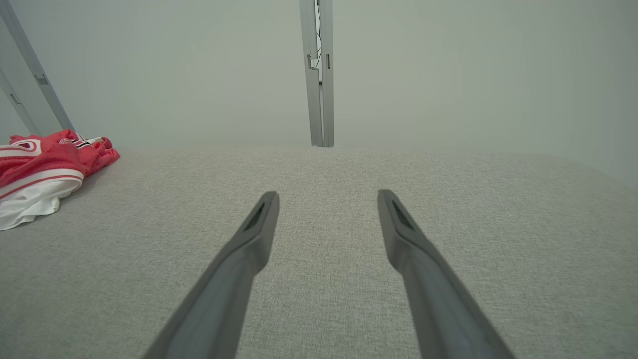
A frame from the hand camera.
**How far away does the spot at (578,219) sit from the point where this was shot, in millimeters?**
approx. 267 millimeters

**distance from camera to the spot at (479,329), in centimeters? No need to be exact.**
approx. 5 centimeters

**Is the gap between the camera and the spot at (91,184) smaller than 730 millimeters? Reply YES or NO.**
YES

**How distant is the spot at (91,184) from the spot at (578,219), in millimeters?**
approx. 667 millimeters

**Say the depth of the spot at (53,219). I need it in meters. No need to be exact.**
approx. 0.31 meters

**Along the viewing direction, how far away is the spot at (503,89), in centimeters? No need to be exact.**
approx. 61 centimeters

